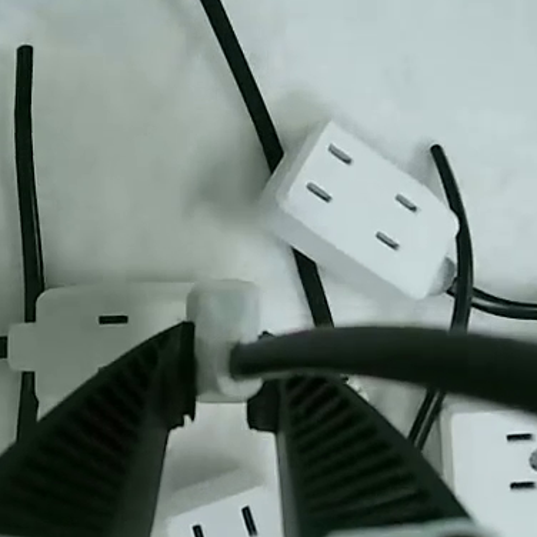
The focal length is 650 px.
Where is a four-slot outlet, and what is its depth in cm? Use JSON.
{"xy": [362, 207], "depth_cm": 16.7}
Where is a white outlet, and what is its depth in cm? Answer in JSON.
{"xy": [90, 320], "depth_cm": 17.0}
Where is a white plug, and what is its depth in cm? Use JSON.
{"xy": [219, 320], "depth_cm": 12.2}
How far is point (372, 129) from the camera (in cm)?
19.9
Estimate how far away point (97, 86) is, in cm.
18.9
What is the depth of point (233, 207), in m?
0.189
